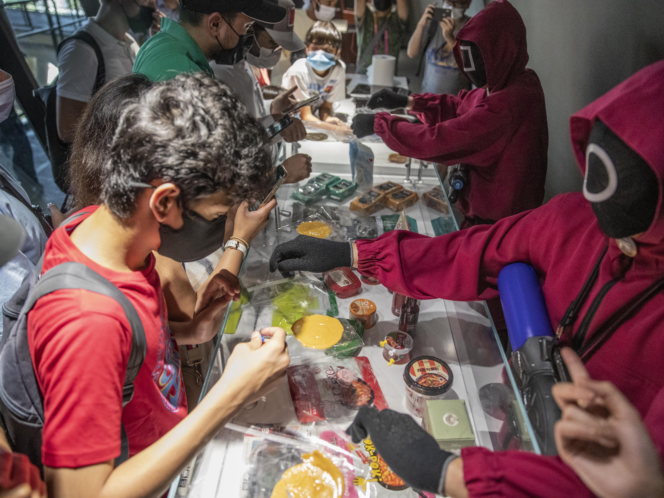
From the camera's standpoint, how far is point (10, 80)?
1.97 meters

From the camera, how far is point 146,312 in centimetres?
114

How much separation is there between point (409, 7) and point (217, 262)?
5.73m

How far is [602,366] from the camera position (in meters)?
1.13

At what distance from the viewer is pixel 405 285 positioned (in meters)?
1.70

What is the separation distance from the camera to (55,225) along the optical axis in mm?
2241

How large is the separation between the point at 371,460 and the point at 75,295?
1047 mm

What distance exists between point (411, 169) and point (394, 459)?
2523mm

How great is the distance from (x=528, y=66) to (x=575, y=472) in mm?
3547

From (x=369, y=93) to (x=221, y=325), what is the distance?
4.37 m

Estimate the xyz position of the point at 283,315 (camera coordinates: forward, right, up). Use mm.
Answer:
(1857, -225, -312)

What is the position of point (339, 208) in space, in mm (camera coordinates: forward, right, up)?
(2742, 56, 284)

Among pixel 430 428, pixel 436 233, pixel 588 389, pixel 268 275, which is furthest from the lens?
pixel 436 233

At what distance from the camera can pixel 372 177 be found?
10.1 feet

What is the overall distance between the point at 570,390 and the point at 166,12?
5.36 metres

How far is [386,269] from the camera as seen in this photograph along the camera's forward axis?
173 centimetres

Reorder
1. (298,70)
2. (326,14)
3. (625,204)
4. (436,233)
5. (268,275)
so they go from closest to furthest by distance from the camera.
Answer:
(625,204)
(268,275)
(436,233)
(298,70)
(326,14)

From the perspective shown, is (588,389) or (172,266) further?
(172,266)

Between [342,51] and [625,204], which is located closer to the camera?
[625,204]

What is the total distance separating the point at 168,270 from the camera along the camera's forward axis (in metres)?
1.58

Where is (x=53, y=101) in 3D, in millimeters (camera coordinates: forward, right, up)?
(3138, -2172, 1154)

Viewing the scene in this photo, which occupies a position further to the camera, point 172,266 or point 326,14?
point 326,14

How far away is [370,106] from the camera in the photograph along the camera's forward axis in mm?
3244
